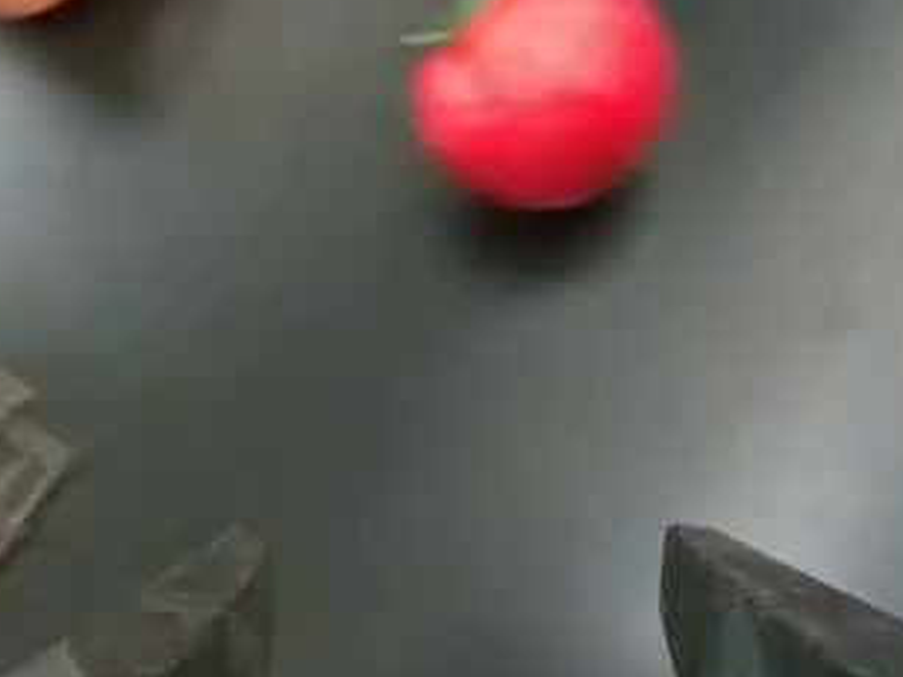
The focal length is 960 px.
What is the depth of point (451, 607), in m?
0.275
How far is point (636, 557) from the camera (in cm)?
27.1
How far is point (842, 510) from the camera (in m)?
0.265
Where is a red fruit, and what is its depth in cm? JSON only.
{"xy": [542, 95], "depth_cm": 24.5}
